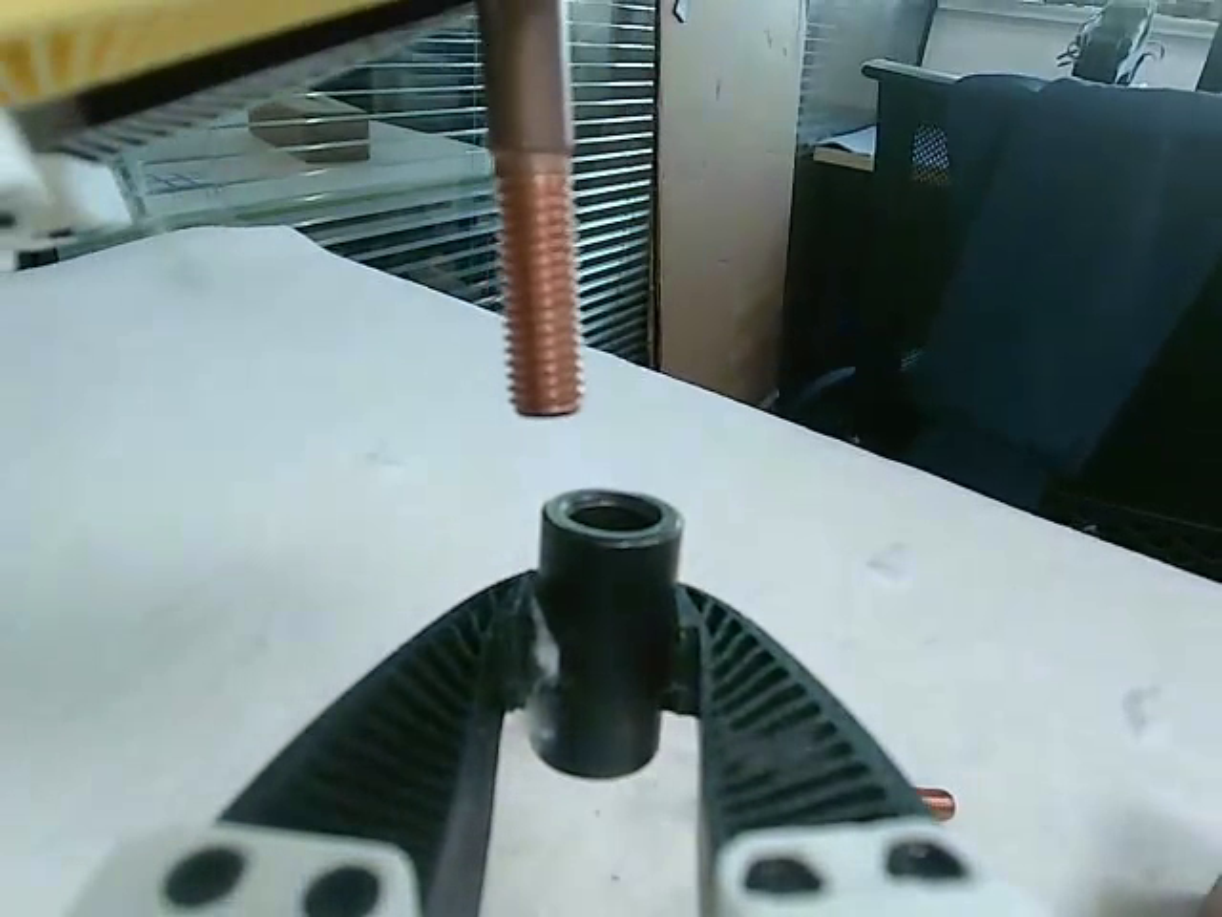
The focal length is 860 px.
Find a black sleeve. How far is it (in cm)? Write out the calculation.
Position in the image: (608, 619)
Endpoints: (591, 778), (616, 491)
Apparent span = sqrt((616 - 591)^2 + (778 - 491)^2) = 288 px
True span ≈ 4.1 cm
Depth = focal length * true span / apparent span = 860 * 4.1 / 288 = 12.2 cm
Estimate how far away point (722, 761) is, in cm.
9.3
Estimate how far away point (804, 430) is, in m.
0.490
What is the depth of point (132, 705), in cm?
27.7
